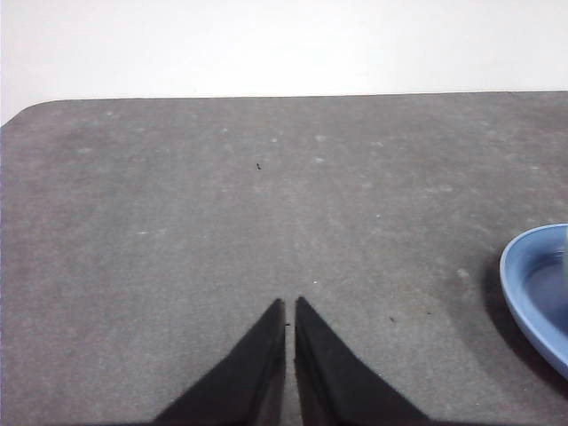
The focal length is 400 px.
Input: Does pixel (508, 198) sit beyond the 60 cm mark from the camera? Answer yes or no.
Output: no
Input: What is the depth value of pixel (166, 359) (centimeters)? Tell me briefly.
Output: Relative to the camera, pixel (166, 359) sits at a depth of 25 cm.
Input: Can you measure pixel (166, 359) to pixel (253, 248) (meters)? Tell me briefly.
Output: The straight-line distance between pixel (166, 359) and pixel (253, 248) is 0.12 m.
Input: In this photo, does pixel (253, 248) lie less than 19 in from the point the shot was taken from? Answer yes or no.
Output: yes
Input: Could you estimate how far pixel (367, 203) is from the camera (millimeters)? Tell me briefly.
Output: The estimated depth of pixel (367, 203) from the camera is 413 mm.
